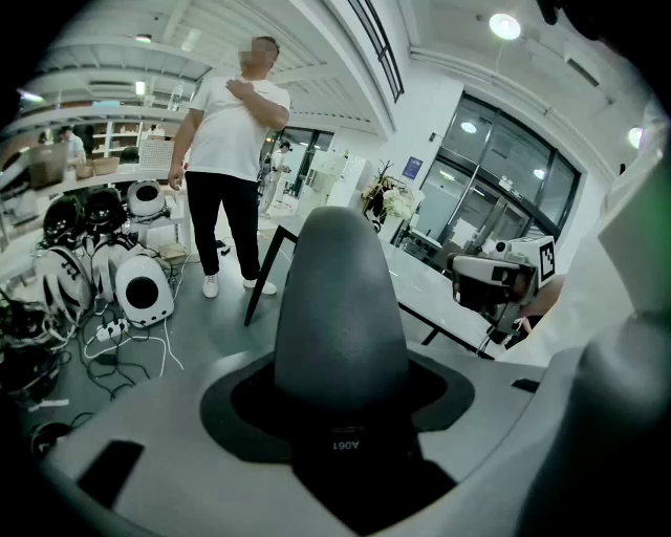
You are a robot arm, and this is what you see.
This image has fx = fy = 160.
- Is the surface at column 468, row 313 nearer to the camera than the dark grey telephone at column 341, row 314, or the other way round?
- the dark grey telephone at column 341, row 314
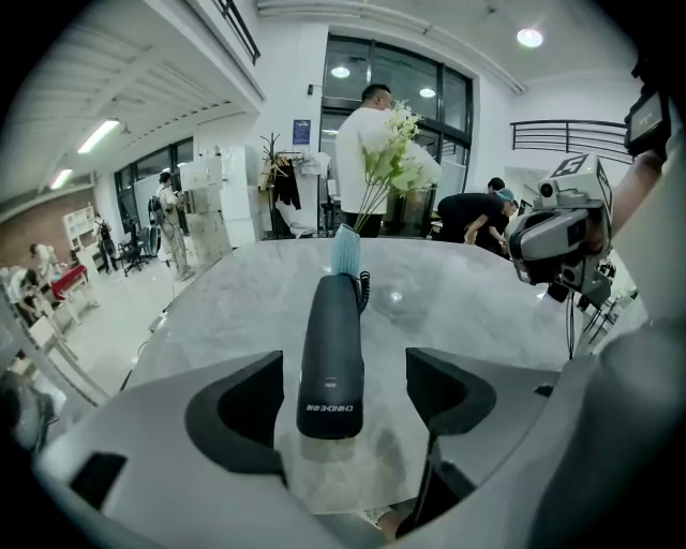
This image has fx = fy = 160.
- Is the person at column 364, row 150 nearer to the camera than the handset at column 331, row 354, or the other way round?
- the handset
